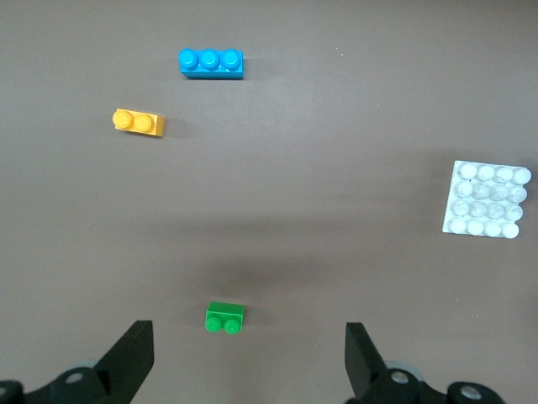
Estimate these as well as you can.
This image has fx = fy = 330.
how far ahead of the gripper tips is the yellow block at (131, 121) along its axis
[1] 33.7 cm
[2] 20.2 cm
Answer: 1
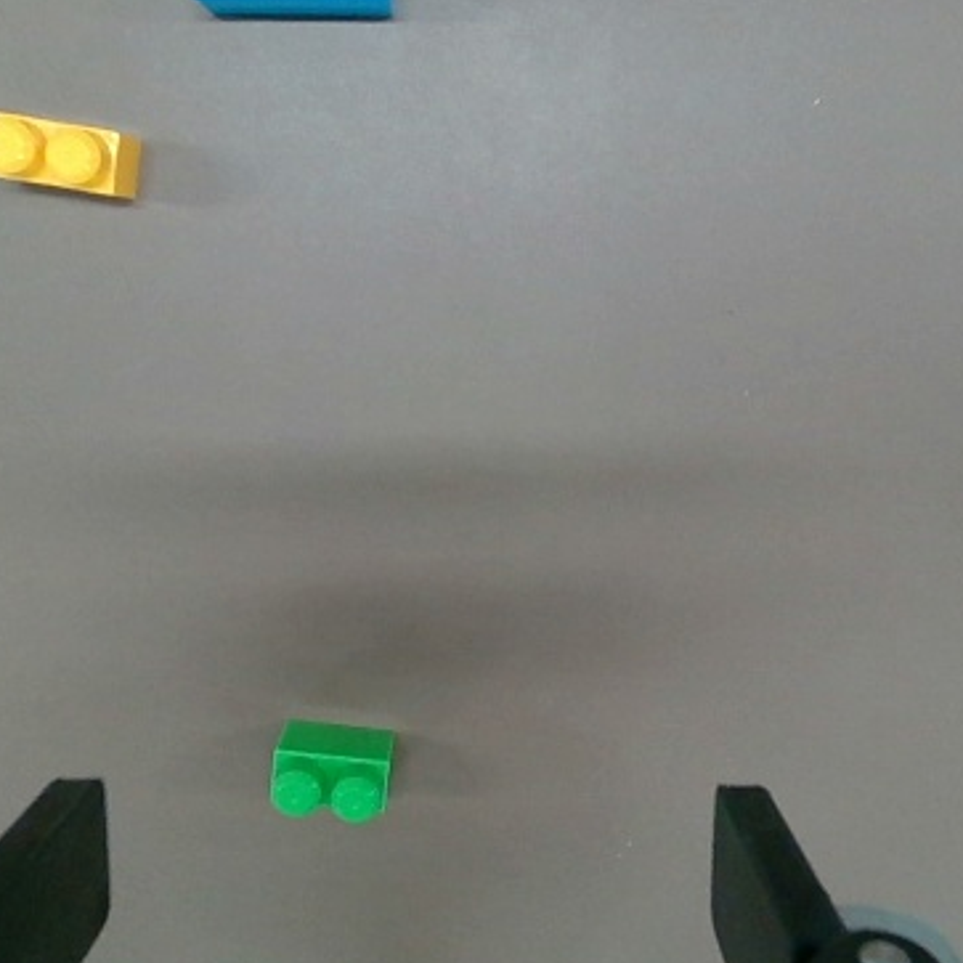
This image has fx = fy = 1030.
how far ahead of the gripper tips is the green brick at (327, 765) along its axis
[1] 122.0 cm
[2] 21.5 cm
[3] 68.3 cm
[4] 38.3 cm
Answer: 4
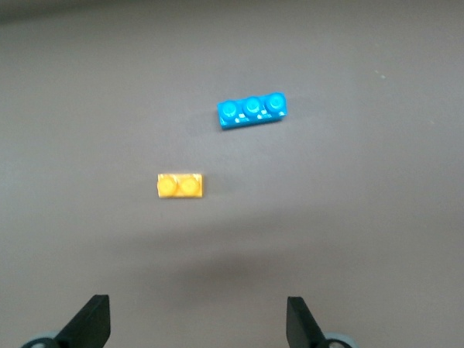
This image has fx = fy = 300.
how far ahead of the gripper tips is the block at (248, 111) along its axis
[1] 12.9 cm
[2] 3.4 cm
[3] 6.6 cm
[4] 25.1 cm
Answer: 4
